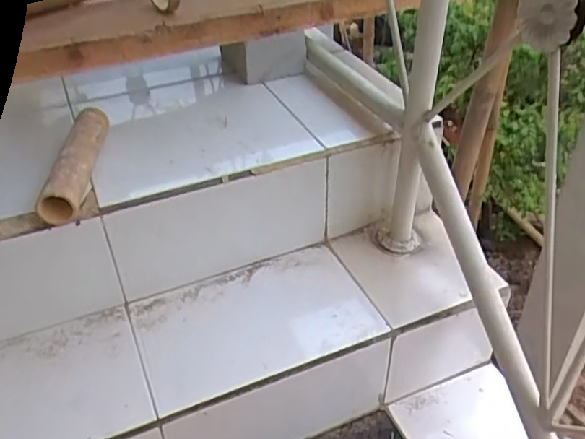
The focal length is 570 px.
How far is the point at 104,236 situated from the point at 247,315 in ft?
0.980

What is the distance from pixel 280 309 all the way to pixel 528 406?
1.489 ft

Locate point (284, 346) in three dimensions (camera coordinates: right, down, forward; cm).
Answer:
(-1.4, 24.1, 107.5)

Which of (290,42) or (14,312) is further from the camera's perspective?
(290,42)

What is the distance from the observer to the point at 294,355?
1078mm

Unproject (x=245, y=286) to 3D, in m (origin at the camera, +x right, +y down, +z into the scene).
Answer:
(-0.087, 0.125, 1.063)

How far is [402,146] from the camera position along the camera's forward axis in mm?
1060

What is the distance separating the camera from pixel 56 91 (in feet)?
3.974

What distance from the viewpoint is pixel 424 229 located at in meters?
1.128

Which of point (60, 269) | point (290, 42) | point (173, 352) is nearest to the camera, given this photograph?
point (60, 269)

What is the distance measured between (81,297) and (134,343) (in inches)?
4.73

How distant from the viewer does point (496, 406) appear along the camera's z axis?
1076 mm

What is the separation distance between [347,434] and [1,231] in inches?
26.67

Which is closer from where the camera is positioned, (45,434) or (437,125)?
(45,434)

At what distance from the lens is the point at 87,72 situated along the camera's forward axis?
3.876ft

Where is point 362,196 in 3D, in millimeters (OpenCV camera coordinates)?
(148, -49, 1192)

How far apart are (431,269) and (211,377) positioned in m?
0.445

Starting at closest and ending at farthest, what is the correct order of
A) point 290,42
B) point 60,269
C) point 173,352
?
1. point 60,269
2. point 173,352
3. point 290,42

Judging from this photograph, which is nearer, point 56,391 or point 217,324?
point 56,391

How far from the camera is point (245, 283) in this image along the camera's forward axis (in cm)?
106.4

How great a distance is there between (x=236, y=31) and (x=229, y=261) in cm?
48.9

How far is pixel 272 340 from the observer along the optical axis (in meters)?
1.069

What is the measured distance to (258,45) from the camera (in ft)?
4.017
